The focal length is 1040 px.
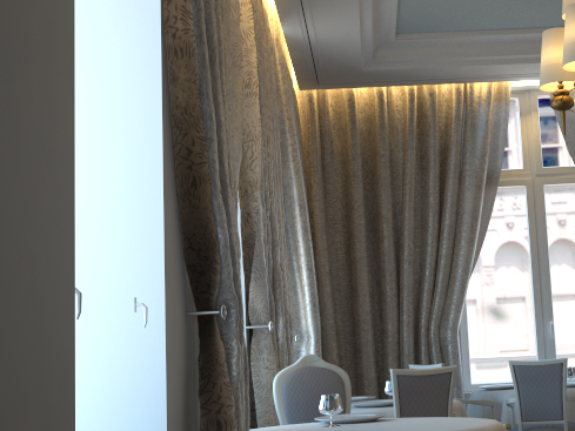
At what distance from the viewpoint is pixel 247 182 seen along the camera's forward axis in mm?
7167

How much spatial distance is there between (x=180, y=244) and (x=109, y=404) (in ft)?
2.77

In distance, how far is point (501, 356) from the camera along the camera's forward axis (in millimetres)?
17377

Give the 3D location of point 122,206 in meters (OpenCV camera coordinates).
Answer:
(-0.71, -0.04, 4.66)

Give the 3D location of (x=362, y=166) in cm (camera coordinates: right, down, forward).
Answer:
(82, -53, 1125)

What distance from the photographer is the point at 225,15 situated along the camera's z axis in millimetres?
5559

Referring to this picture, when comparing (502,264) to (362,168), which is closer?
(362,168)

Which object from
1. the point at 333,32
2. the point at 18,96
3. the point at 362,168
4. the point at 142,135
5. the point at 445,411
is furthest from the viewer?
the point at 362,168

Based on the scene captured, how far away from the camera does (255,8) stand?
7431 mm

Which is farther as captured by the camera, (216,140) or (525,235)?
(525,235)

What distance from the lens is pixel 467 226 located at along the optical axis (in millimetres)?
10751

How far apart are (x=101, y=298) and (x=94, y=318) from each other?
90mm

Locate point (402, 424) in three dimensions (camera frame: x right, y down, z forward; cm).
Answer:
(60, 108, 539)

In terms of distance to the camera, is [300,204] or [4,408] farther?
[300,204]

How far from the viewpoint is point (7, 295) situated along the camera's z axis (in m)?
2.64

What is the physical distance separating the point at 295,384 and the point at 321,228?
4.56 metres

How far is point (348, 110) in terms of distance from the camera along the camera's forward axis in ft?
36.6

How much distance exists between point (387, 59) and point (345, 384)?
183 inches

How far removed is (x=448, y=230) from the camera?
1080 centimetres

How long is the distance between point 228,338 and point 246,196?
2.23 metres

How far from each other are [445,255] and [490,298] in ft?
23.2

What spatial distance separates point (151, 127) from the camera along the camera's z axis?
15.4 feet

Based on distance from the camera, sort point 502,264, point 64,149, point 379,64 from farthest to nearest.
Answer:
1. point 502,264
2. point 379,64
3. point 64,149
